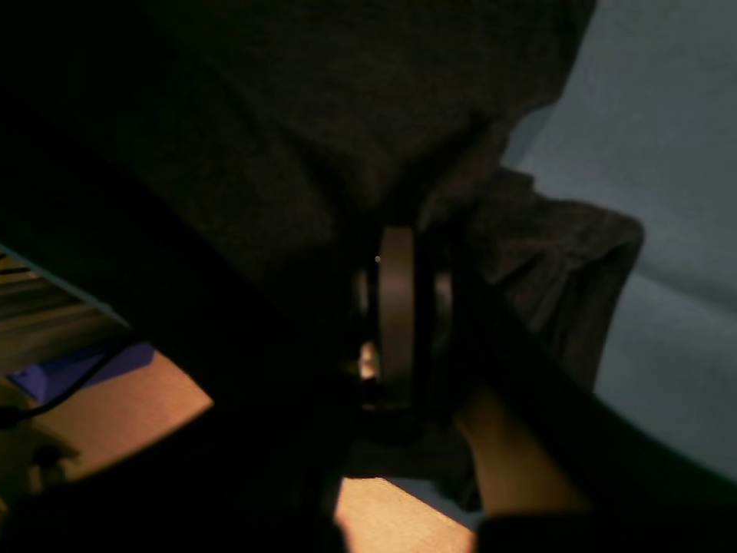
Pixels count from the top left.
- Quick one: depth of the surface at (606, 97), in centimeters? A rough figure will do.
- 19 centimeters
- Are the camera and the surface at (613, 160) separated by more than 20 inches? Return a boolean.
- false
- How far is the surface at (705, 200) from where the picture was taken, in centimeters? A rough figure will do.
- 18 centimeters
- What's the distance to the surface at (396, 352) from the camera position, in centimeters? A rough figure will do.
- 9 centimeters
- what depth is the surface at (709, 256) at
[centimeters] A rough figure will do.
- 18 centimeters
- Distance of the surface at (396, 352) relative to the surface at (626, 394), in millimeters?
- 166 millimeters
